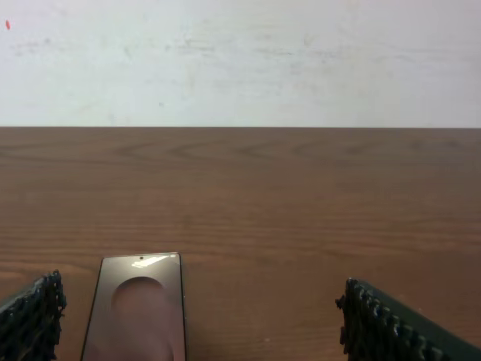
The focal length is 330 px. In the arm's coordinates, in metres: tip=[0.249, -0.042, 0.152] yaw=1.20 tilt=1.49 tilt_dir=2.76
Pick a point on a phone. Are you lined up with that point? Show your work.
Phone: at (137, 317)
Going straight down, the gripper lands: below the image
Gap right in the image ≈ -0.049 m
Gap up in the image ≈ 0.111 m
Image right, in the arm's axes = (cos(yaw), sin(yaw)) = (cos(1.20), sin(1.20)) = (0.362, 0.932)
Image up, in the arm's axes = (-sin(yaw), cos(yaw)) = (-0.932, 0.362)
Move = gap right × image right + gap up × image up = -0.049 × (0.362, 0.932) + 0.111 × (-0.932, 0.362) = (-0.121, -0.005) m
Target = tip + move = (0.249, -0.042) + (-0.121, -0.005) = (0.128, -0.047) m
Distance to move = √((-0.121)² + (-0.005)²) = 0.121 m
Lined up (within 0.02 m)? 0.121 ≥ 0.02, so no
